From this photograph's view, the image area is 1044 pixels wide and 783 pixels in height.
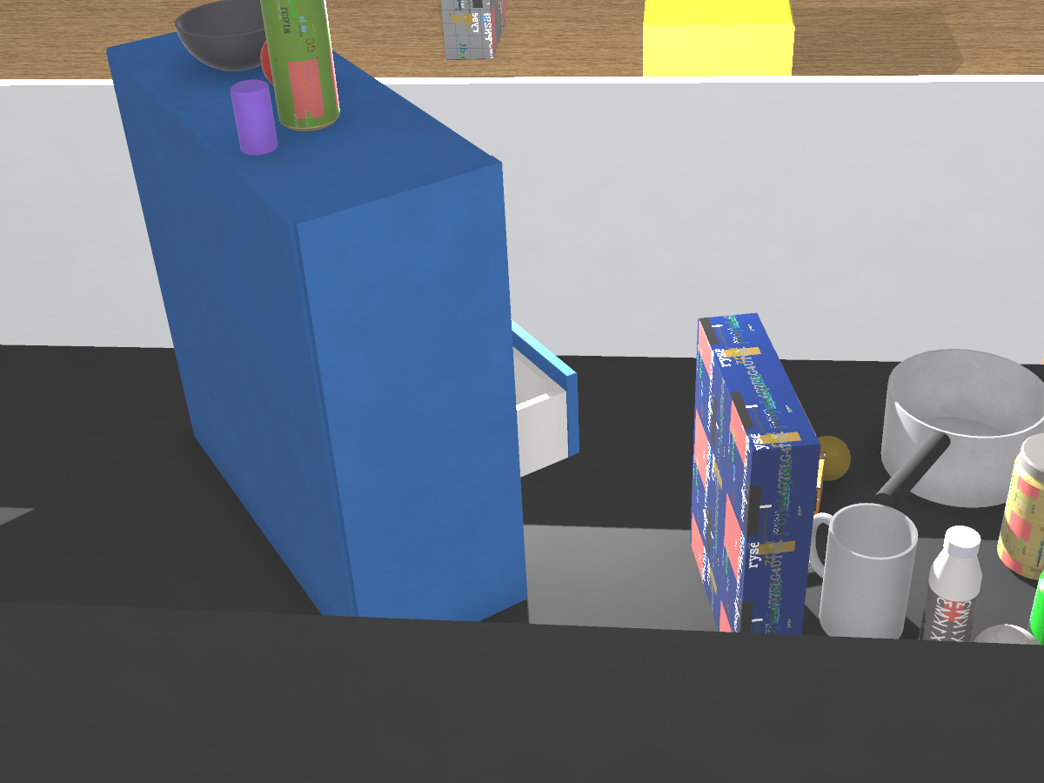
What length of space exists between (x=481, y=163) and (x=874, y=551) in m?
0.552

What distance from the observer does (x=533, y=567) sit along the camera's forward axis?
4.561ft

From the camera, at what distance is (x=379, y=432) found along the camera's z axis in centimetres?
114.6

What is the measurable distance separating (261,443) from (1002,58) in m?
3.415

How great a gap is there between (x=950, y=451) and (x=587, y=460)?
39.7 cm

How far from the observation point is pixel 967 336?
5.625 ft

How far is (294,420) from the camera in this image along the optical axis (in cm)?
118.7

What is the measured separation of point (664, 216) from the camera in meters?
1.662

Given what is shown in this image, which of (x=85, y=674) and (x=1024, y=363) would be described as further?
(x=1024, y=363)

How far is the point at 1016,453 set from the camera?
1402 mm

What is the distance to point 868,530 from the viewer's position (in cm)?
128.8

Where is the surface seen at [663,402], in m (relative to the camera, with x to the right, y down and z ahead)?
(0.172, 0.013, 1.624)

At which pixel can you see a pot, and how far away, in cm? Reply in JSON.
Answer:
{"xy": [958, 407], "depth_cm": 155.7}

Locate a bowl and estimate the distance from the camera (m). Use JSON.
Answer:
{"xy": [224, 23], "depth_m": 1.316}

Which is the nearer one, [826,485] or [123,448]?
[826,485]

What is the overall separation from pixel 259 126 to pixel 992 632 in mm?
779

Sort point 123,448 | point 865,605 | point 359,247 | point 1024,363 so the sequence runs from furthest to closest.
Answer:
point 1024,363 > point 123,448 > point 865,605 > point 359,247

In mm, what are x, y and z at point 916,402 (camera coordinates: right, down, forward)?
(457, 13, 1549)

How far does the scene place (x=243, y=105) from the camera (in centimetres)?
108.7
